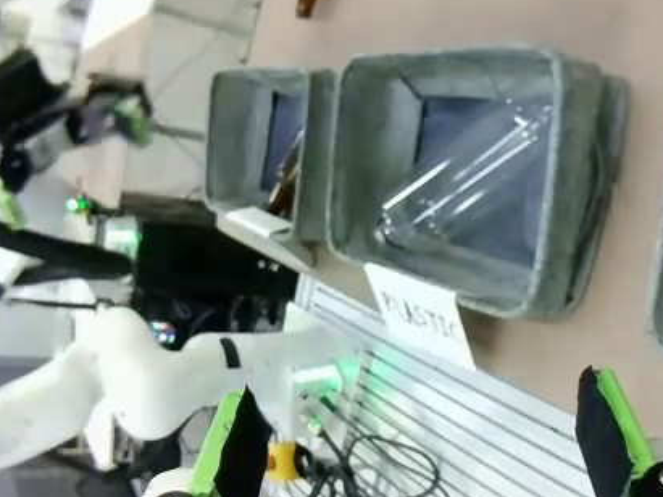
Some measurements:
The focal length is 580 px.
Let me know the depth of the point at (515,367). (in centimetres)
55
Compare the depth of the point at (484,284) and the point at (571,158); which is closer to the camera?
point at (571,158)
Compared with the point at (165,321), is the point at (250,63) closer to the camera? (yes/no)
yes
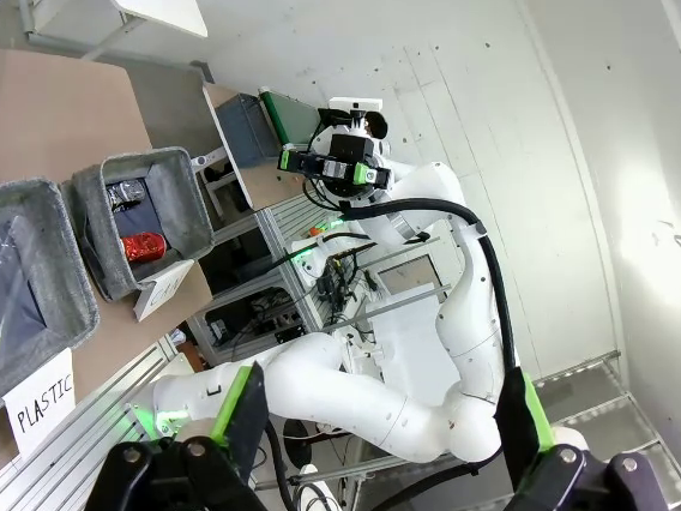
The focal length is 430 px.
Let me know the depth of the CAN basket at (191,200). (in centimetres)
86
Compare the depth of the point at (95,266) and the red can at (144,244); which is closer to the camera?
point at (95,266)
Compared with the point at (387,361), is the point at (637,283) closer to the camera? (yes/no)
no
